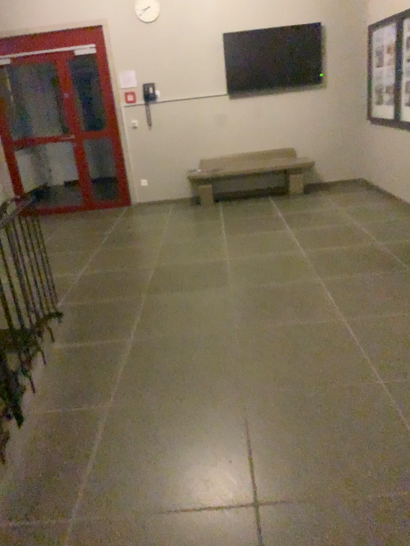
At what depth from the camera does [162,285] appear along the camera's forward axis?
377 cm

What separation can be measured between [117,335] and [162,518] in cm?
151

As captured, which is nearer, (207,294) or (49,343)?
(49,343)

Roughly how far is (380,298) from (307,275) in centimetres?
67

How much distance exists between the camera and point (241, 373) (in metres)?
2.49

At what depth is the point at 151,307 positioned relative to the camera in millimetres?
3398

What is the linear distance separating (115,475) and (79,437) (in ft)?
1.09

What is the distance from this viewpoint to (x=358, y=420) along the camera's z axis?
2041 mm

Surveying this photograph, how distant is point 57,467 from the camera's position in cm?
197

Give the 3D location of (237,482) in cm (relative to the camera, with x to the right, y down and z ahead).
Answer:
(13, 84, 179)

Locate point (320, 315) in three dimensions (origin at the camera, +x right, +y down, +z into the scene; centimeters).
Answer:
(76, 32, 300)

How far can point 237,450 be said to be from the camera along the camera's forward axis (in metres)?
1.95

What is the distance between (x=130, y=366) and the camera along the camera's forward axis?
8.72 feet

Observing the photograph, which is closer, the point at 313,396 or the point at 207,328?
the point at 313,396

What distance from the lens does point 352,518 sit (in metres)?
1.59

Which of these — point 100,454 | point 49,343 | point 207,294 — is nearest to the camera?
point 100,454

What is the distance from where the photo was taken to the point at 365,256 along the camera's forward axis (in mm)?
3889

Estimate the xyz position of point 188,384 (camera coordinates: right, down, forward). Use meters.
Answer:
(-0.09, 0.62, 2.44)

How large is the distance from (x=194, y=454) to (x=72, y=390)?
867mm

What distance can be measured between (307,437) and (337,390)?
1.21 feet

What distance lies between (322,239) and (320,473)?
2936 mm

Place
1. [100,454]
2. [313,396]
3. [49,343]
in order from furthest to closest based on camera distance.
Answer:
[49,343] → [313,396] → [100,454]
